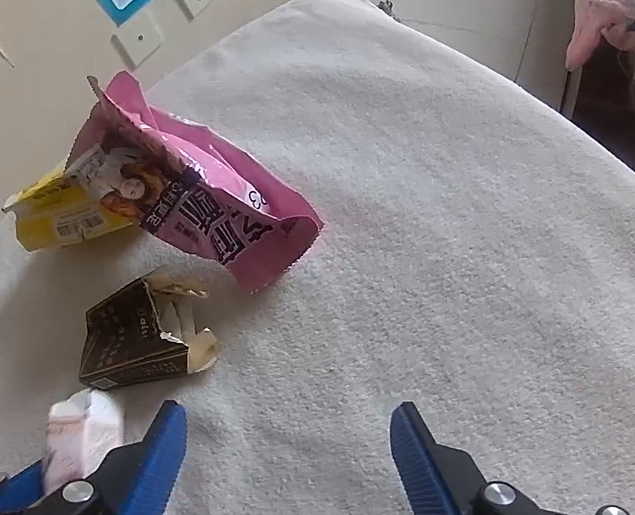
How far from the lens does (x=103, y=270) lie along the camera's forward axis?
26.4 centimetres

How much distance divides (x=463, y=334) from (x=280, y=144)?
17.0cm

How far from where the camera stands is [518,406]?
167 millimetres

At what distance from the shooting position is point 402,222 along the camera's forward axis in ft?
0.741

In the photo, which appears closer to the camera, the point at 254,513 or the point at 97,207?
the point at 254,513

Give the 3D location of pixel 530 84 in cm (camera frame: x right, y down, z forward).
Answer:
(50.7, -42.3, 85.2)

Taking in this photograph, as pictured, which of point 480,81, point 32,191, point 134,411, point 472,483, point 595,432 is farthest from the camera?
point 480,81

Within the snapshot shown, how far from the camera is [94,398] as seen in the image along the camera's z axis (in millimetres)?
187

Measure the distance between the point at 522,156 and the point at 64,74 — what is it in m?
0.701

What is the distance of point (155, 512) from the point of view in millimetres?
78

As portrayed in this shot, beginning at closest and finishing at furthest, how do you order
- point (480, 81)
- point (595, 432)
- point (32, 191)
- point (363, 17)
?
point (595, 432) < point (32, 191) < point (480, 81) < point (363, 17)

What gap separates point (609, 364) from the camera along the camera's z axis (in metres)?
0.163

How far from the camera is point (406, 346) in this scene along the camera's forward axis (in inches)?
7.60

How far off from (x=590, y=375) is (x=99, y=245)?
0.316m

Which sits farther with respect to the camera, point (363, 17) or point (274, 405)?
point (363, 17)

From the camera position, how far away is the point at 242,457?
184 millimetres

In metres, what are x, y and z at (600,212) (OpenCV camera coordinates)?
(0.161, -0.030, 0.200)

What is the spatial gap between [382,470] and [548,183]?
17.9cm

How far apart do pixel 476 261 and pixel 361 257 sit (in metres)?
0.061

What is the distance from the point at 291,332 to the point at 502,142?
171 mm

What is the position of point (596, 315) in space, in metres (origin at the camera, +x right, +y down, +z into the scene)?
(0.140, 0.024, 0.176)

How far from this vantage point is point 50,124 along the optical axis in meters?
0.593

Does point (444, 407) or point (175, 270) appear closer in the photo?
point (444, 407)
